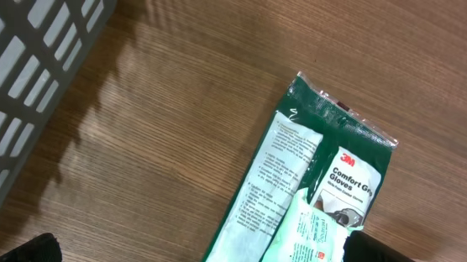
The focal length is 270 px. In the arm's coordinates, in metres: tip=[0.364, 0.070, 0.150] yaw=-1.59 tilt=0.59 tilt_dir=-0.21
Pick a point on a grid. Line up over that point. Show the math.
Grid: at (13, 44)
Where the gripper would land: (178, 209)
Offset right in the picture ≈ -0.090 m
Offset up in the picture ≈ 0.090 m
Picture right, in the arm's axes = (cos(yaw), sin(yaw)) = (cos(-1.59), sin(-1.59)) = (-0.019, -1.000)
Picture up, in the arm's axes = (-sin(yaw), cos(yaw)) = (1.000, -0.019)
Move = offset right × picture right + offset up × picture up = -0.090 × (-0.019, -1.000) + 0.090 × (1.000, -0.019) = (0.092, 0.088) m
New position = tip + move = (0.364, 0.070) + (0.092, 0.088) = (0.456, 0.158) m
Length of the move = √(0.092² + 0.088²) = 0.127 m
Lined up to begin with (within 0.02 m)? 0.127 ≥ 0.02, so no
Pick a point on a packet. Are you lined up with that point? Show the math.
Packet: at (322, 152)
Where the gripper would land: (178, 209)
Offset right in the picture ≈ 0.140 m
Offset up in the picture ≈ 0.057 m
Picture right, in the arm's axes = (cos(yaw), sin(yaw)) = (cos(-1.59), sin(-1.59)) = (-0.019, -1.000)
Picture up, in the arm's axes = (-sin(yaw), cos(yaw)) = (1.000, -0.019)
Move = offset right × picture right + offset up × picture up = 0.140 × (-0.019, -1.000) + 0.057 × (1.000, -0.019) = (0.054, -0.141) m
New position = tip + move = (0.364, 0.070) + (0.054, -0.141) = (0.418, -0.071) m
Length of the move = √(0.054² + (-0.141)²) = 0.151 m
Lined up (within 0.02 m)? 0.151 ≥ 0.02, so no
